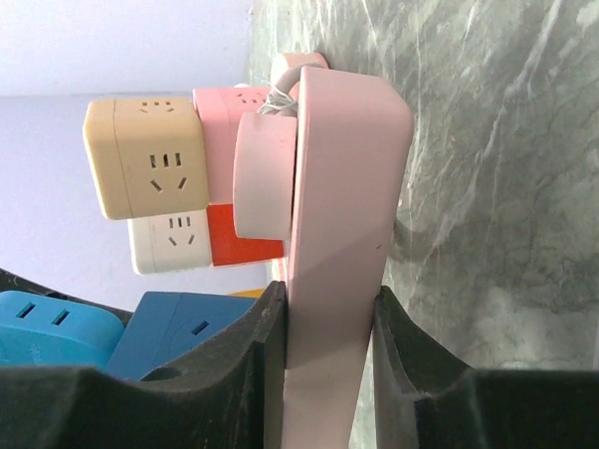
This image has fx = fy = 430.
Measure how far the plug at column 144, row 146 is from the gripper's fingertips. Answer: Roughly 14.3 centimetres
